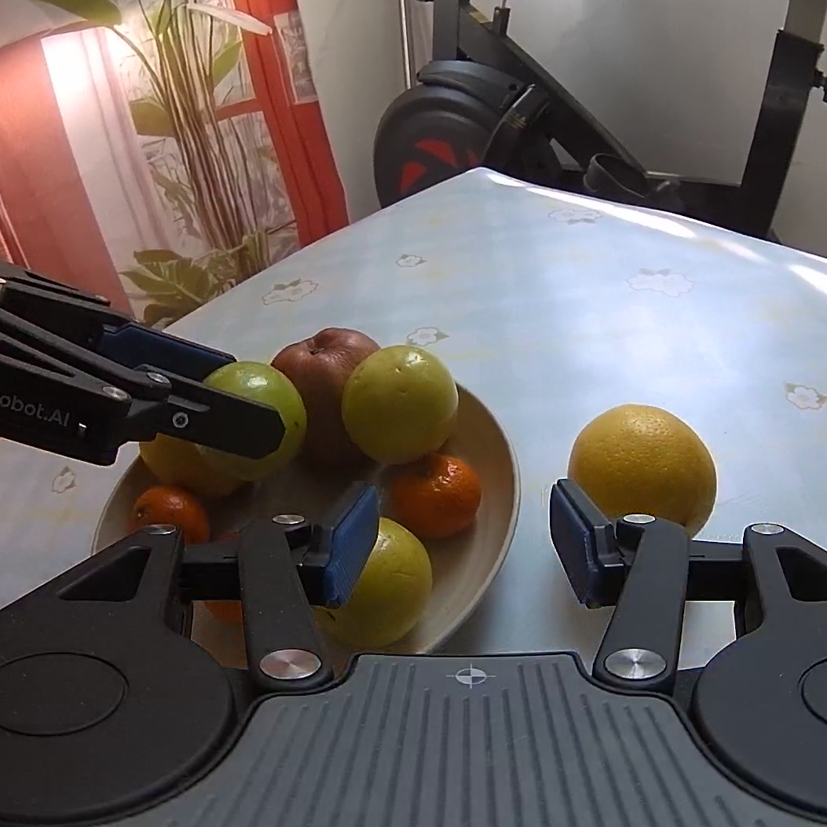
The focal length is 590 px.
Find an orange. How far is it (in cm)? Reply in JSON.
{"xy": [436, 495], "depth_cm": 22.3}
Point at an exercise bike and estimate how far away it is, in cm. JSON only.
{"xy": [484, 105], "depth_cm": 93.6}
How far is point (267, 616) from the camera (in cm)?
6.7
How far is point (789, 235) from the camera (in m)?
0.984
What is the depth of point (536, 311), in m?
0.375
